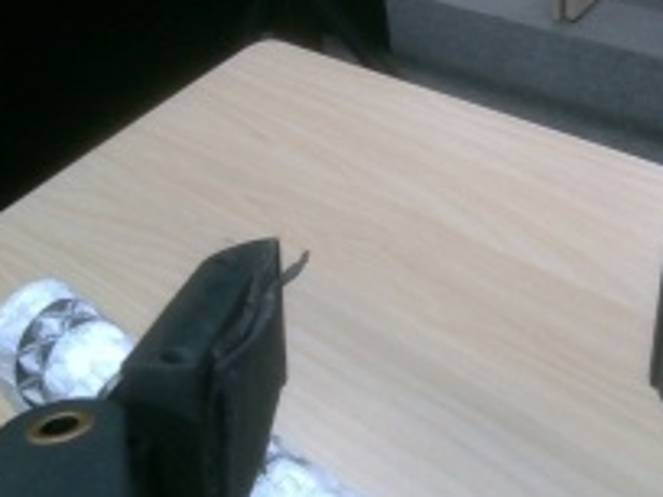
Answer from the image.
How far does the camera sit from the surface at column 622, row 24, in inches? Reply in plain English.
In camera coordinates, the surface at column 622, row 24 has a depth of 65 inches.
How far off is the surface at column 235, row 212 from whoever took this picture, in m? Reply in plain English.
In this image, the depth of the surface at column 235, row 212 is roughly 0.51 meters.
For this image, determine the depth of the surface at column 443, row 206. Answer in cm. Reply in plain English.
Along the camera's viewing axis, the surface at column 443, row 206 is 47 centimeters out.
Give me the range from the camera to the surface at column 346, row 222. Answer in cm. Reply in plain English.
The range from the camera to the surface at column 346, row 222 is 48 centimeters.
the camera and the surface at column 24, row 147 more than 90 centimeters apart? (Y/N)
Y
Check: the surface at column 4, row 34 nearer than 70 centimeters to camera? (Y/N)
N
